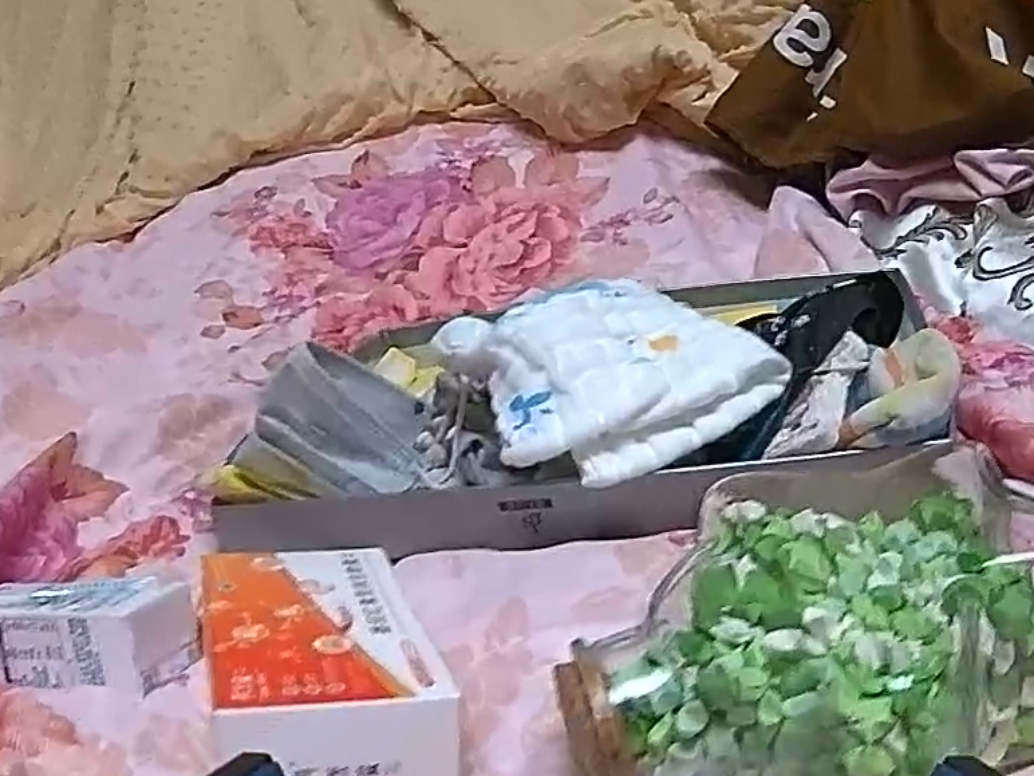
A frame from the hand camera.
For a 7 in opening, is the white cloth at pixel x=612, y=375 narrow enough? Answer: Yes
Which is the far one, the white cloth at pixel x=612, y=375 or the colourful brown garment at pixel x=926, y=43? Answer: colourful brown garment
